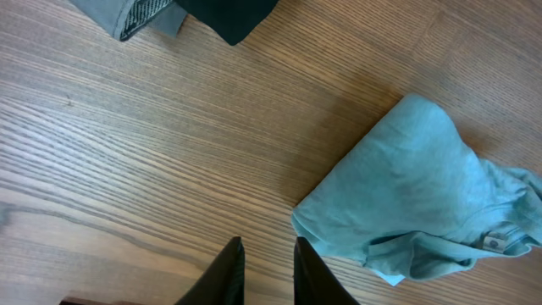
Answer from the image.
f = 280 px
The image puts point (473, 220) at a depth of 0.294m.
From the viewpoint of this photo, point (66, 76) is 0.224m away.
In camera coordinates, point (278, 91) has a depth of 0.249m.
